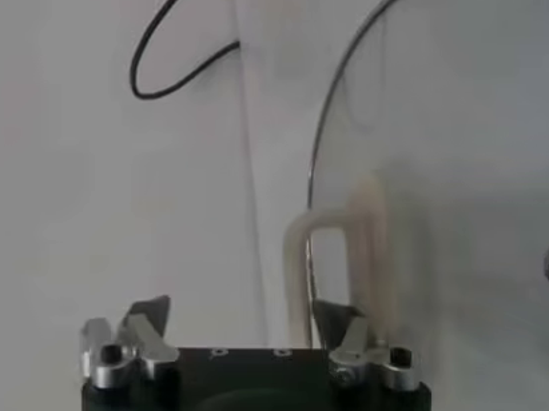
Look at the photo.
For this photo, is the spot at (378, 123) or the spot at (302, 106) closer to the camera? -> the spot at (378, 123)
